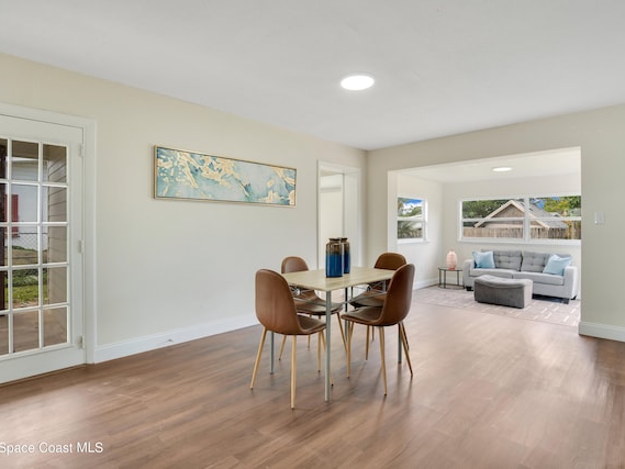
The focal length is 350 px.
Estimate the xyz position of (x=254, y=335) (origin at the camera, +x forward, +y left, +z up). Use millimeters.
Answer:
(3671, 616, -1063)

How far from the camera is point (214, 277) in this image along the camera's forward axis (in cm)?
368

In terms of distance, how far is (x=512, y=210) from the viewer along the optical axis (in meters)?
7.09

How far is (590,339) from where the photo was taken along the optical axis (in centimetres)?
361

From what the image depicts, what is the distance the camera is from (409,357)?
9.57ft

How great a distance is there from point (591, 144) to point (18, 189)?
5211mm

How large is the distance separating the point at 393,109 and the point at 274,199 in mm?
1663

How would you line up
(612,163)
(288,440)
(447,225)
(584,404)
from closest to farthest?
(288,440), (584,404), (612,163), (447,225)

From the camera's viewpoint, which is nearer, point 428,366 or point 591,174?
point 428,366

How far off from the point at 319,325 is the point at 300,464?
0.90 metres

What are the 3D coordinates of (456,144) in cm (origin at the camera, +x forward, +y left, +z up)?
(462, -187, 118)

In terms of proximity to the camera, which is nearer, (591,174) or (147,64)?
(147,64)

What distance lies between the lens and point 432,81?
9.57ft

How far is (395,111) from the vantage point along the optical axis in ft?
12.1

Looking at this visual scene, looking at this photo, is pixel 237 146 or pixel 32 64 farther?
pixel 237 146

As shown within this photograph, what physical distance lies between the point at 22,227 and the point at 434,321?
424 cm

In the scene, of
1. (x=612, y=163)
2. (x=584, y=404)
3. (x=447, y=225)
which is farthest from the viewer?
(x=447, y=225)

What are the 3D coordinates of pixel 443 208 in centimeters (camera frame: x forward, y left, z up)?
(793, -293, 59)

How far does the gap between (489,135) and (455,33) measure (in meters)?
2.47

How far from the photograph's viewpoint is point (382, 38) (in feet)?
7.40

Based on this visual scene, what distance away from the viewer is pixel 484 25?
6.94ft

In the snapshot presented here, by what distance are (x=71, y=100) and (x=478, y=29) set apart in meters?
2.98

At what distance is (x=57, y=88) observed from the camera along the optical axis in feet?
8.76
